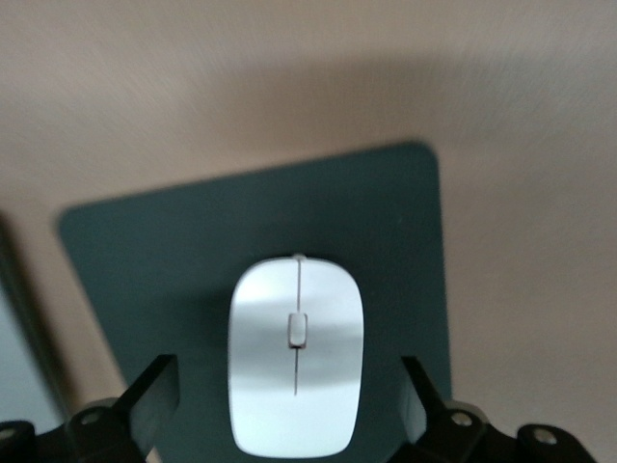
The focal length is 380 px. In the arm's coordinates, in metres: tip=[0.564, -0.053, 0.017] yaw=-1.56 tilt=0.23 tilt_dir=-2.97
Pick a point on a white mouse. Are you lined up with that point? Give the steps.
White mouse: at (296, 320)
Spot straight below the gripper: (288, 374)
Gap right in the picture: about 0.005 m
Gap up in the picture: about 0.027 m
Picture right, in the arm's axes = (cos(yaw), sin(yaw)) = (cos(-1.56), sin(-1.56)) = (0.011, -1.000)
Picture up, in the arm's axes = (-sin(yaw), cos(yaw)) = (1.000, 0.011)
Move = gap right * picture right + gap up * picture up = 0.005 * (0.011, -1.000) + 0.027 * (1.000, 0.011) = (0.027, -0.005) m
New position = tip + move = (0.564, -0.053) + (0.027, -0.005) = (0.591, -0.058) m
Distance to move = sqrt(0.027^2 + (-0.005)^2) = 0.027 m
Lined up (within 0.02 m)? 0.027 >= 0.02, so no
